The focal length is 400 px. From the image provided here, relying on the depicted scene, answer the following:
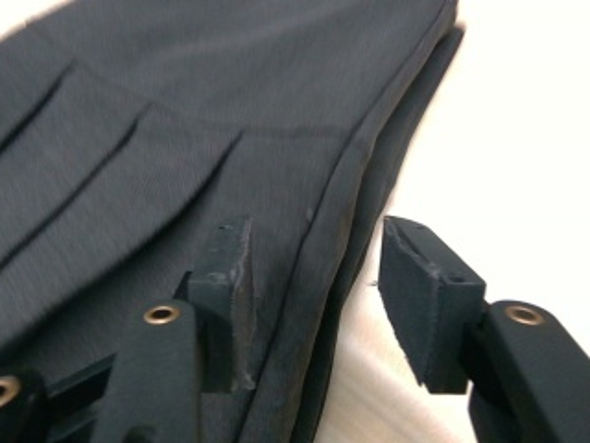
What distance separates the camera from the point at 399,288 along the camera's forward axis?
8.9 centimetres

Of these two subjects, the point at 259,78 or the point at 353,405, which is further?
the point at 259,78

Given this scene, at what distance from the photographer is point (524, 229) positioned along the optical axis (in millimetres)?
150

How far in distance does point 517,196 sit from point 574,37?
101mm

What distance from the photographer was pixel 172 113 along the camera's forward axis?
188 millimetres

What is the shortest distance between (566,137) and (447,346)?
0.455ft

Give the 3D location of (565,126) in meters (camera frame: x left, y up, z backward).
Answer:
(-0.113, 0.040, -0.171)

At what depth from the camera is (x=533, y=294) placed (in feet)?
0.452

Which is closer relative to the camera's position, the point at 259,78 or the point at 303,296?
the point at 303,296

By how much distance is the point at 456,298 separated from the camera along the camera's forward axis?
0.072 metres

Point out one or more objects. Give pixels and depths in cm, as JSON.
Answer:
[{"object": "skirt", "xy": [120, 119], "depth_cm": 18.9}]

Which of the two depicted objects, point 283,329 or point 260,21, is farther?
point 260,21

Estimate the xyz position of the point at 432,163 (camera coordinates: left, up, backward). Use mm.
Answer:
(-58, 25, -171)

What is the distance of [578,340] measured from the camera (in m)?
0.129

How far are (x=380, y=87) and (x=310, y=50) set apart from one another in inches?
1.66

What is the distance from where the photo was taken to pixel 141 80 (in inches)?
7.81

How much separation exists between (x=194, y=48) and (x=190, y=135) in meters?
0.056

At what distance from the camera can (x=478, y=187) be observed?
0.531ft
